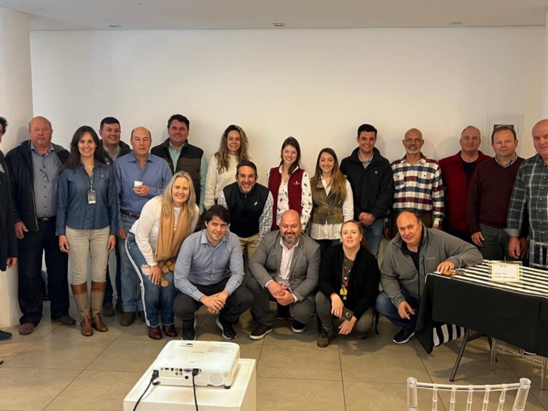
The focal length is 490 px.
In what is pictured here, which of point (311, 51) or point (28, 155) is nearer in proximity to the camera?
point (28, 155)

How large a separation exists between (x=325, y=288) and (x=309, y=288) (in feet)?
0.53

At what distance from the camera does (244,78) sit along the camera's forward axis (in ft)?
15.6

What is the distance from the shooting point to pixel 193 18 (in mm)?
4328

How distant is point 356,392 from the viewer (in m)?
2.90

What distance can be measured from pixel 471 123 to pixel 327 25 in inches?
64.7

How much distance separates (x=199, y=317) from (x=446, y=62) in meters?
3.27

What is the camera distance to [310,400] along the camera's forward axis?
2.80 metres

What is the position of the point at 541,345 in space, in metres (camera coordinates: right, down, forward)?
(1.41, 0.74, 2.57)

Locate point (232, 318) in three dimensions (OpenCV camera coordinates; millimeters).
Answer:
(-318, 865, 3740)

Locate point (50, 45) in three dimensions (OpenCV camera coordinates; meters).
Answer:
(-2.22, -1.59, 4.83)

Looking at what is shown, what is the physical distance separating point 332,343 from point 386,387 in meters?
0.73

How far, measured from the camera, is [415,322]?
356cm

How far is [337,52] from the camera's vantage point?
15.3ft

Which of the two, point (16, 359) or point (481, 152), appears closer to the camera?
point (16, 359)

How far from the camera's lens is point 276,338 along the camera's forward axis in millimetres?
3740

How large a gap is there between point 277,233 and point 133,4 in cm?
215

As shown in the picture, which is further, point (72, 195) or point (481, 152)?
point (481, 152)

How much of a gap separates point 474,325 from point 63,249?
2928 millimetres

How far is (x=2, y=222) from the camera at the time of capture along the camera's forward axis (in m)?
3.43

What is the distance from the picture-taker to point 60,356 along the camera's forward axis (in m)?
3.38
